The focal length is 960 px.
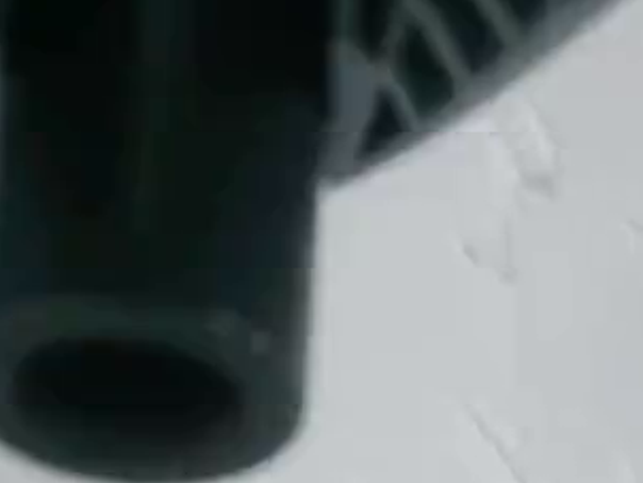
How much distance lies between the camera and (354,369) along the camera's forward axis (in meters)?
0.243

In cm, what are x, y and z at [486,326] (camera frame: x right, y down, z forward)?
(4.1, 2.1, 23.7)

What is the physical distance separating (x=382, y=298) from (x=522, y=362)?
0.039 metres

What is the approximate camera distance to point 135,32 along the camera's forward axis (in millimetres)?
73

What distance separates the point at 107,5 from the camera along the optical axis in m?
0.075

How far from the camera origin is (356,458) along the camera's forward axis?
0.248 metres

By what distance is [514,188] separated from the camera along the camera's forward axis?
230mm

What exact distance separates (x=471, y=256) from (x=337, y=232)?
0.033 meters

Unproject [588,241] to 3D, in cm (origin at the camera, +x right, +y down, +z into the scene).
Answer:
(6.5, 0.0, 23.1)

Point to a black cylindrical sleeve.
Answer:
[145,228]

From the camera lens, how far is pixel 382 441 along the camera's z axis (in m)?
0.246

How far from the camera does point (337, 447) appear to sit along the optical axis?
0.812 ft

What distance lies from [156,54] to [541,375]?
7.31 inches

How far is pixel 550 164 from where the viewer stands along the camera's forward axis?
22.8cm
